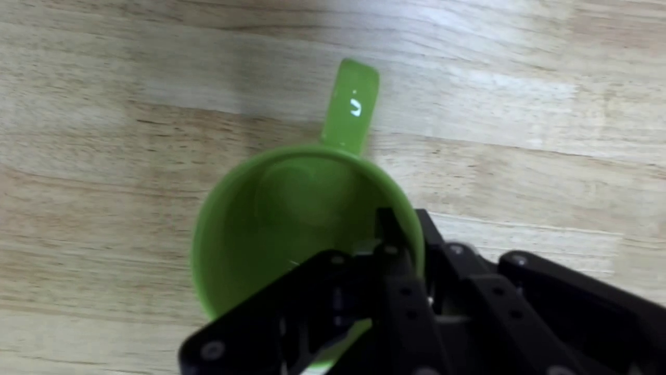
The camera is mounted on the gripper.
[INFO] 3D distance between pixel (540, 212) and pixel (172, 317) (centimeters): 28
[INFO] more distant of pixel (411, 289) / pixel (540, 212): pixel (540, 212)
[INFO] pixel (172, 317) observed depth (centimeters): 28
